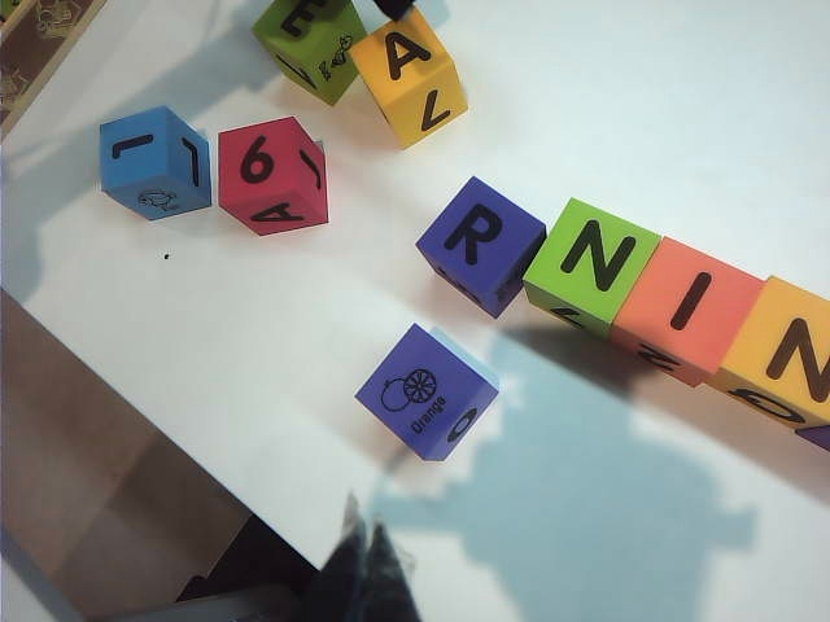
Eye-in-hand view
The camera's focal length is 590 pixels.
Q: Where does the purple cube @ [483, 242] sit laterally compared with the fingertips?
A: Compared with the fingertips, the purple cube @ [483, 242] sits off to the side by 37 mm to the right.
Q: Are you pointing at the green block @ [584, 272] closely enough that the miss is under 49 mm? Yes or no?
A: No.
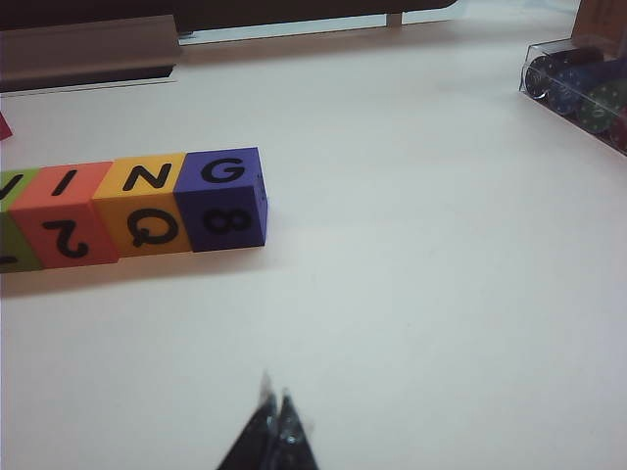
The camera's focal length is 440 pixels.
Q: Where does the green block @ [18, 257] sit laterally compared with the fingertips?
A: Compared with the fingertips, the green block @ [18, 257] sits off to the side by 203 mm to the left.
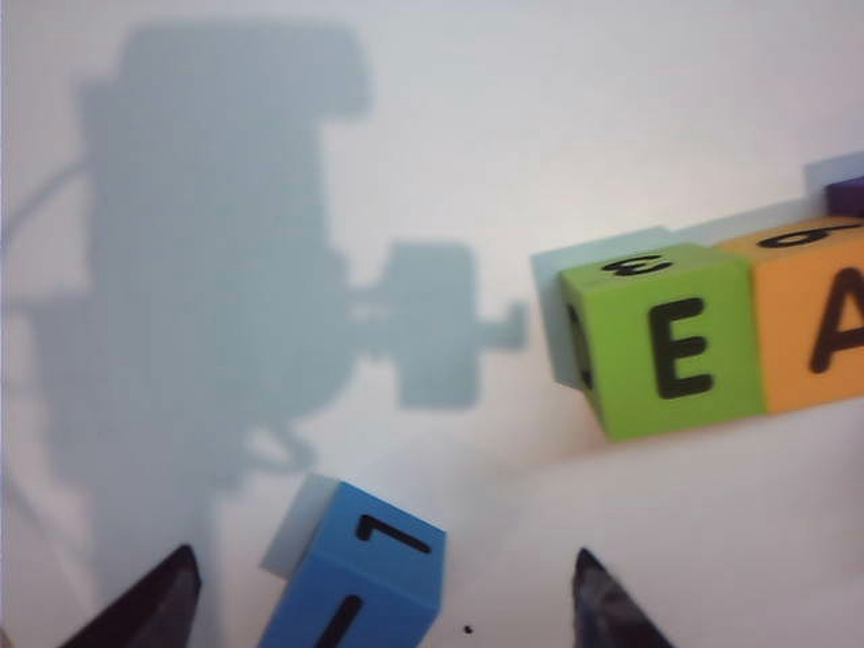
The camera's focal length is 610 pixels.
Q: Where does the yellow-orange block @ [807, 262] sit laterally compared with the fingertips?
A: Compared with the fingertips, the yellow-orange block sits off to the side by 112 mm to the right.
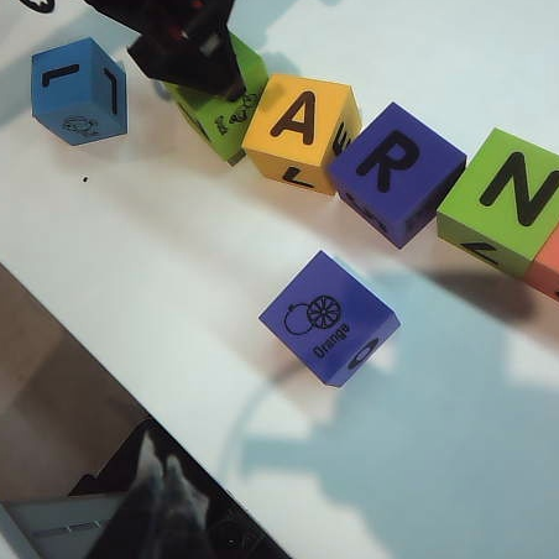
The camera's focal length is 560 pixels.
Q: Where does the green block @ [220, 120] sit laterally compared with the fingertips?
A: Compared with the fingertips, the green block @ [220, 120] sits off to the side by 7 mm to the right.
